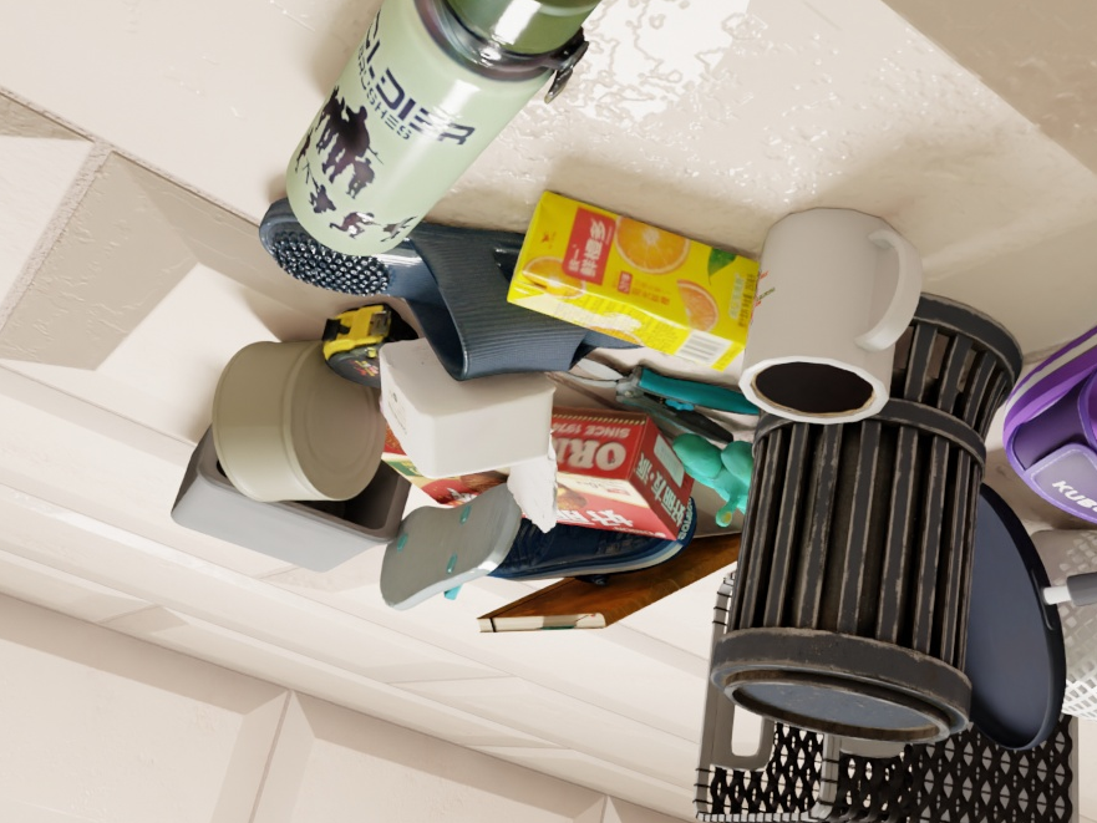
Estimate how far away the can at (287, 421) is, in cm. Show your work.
Endpoints: (210, 422), (384, 422)
True size ≈ 13.6 cm
Apparent size = 384 - 210 = 174 px
Focal length ≈ 1140 px
Depth = focal length · true size / apparent size = 1140 · 13.6 / 174 = 89.1 cm
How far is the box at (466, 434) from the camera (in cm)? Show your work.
Endpoints: (383, 346), (552, 527)
True size ≈ 17.2 cm
Apparent size = √((552 - 383)² + (527 - 346)²) = 248 px
Depth = focal length · true size / apparent size = 1140 · 17.2 / 248 = 79.1 cm
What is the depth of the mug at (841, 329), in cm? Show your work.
Endpoints: (847, 209), (811, 423)
True size ≈ 11.4 cm
Apparent size = √((847 - 811)² + (423 - 209)²) = 217 px
Depth = focal length · true size / apparent size = 1140 · 11.4 / 217 = 59.9 cm
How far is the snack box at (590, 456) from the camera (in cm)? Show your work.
Endpoints: (386, 434), (695, 481)
True size ≈ 25.3 cm
Apparent size = √((695 - 386)² + (481 - 434)²) = 313 px
Depth = focal length · true size / apparent size = 1140 · 25.3 / 313 = 92.1 cm
